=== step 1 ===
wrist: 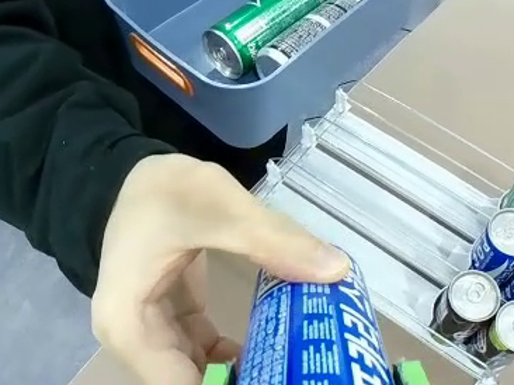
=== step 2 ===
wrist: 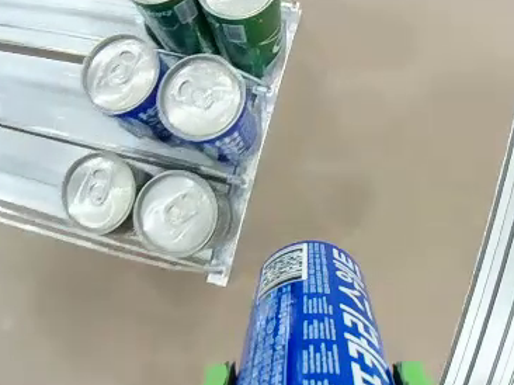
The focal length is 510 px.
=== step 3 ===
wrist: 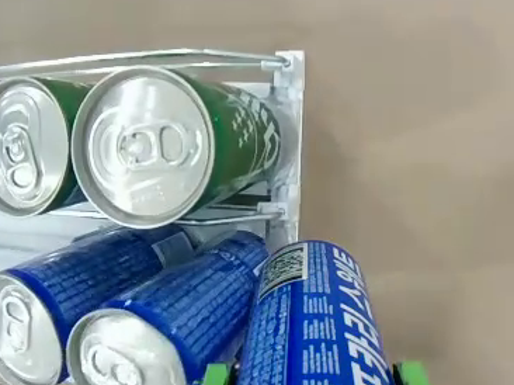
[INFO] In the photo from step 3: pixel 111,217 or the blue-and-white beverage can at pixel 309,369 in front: blue-and-white beverage can at pixel 309,369
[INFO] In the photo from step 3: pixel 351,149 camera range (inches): 11.3
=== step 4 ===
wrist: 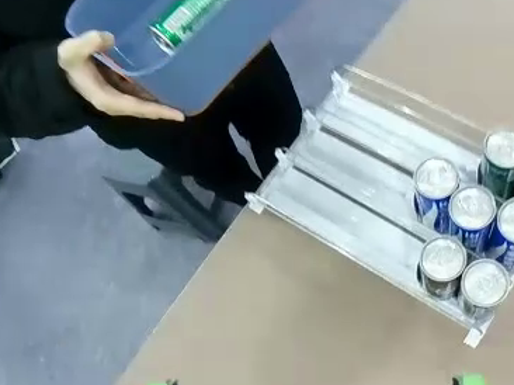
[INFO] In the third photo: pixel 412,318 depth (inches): 11.4
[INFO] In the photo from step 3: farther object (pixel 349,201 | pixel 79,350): pixel 349,201
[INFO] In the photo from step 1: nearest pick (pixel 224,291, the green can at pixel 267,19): green can at pixel 267,19
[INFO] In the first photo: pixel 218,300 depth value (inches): 23.8
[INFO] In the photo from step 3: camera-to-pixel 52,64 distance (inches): 12.7
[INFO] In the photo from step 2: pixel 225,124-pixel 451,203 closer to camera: pixel 225,124
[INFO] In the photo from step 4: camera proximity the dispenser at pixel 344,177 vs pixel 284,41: dispenser at pixel 344,177
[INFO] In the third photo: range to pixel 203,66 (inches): 11.7
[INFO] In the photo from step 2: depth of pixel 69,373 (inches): 17.1
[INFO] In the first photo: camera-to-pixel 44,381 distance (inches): 58.0
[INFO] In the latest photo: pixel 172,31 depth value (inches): 20.9
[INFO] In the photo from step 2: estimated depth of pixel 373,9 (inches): 17.2
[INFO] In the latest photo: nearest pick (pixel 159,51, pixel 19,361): pixel 159,51
